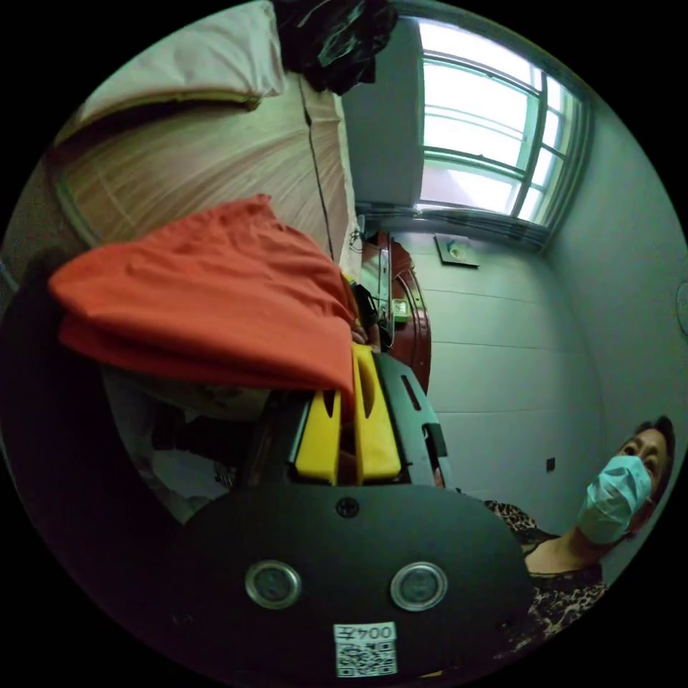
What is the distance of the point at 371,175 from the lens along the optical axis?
217.7 cm

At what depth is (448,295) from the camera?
223.9 centimetres

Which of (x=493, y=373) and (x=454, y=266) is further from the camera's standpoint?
(x=454, y=266)

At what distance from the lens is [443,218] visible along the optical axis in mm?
2621

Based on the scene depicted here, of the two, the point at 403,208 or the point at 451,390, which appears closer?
the point at 451,390

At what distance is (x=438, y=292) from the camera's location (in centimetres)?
228.1

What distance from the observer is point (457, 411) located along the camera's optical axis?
160.0 cm

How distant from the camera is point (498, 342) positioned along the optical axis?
6.050ft

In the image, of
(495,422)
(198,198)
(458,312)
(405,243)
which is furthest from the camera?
(405,243)

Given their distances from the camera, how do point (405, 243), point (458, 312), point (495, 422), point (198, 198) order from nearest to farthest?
1. point (198, 198)
2. point (495, 422)
3. point (458, 312)
4. point (405, 243)

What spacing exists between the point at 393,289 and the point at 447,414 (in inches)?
57.30

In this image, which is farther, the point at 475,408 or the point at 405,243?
the point at 405,243

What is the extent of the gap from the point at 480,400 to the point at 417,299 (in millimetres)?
1264

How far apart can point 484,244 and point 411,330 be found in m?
2.387

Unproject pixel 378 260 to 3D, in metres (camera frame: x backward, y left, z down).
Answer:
(-2.267, -0.383, -1.082)

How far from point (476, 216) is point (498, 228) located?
506 mm

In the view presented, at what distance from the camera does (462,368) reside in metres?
1.784

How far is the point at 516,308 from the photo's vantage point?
201.1 cm

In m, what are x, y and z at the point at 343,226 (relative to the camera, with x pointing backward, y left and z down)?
(-1.484, 0.020, -1.027)

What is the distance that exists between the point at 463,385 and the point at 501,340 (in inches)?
30.70

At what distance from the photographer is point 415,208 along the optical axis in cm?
263.6

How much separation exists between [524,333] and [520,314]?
0.296m

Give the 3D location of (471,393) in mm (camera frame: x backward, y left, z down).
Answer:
(-1658, -1174, 397)
